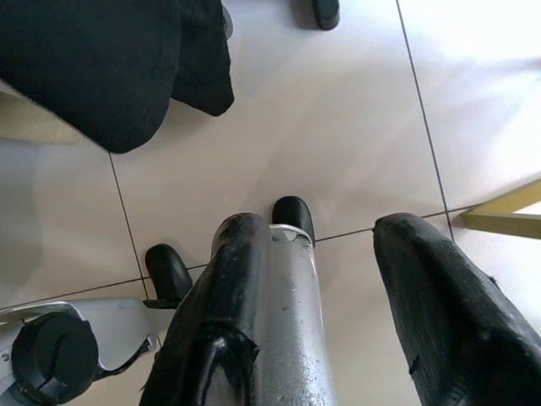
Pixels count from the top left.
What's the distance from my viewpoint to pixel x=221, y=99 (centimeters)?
~48.8 centimeters.
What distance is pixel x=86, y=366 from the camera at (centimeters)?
~32.9 centimeters.
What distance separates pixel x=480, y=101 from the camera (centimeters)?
~54.8 centimeters.
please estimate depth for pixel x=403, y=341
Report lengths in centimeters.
~8.1 centimeters.
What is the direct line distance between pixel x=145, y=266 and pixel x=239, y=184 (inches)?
~10.0 inches.
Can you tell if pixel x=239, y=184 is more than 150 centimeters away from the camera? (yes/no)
No.
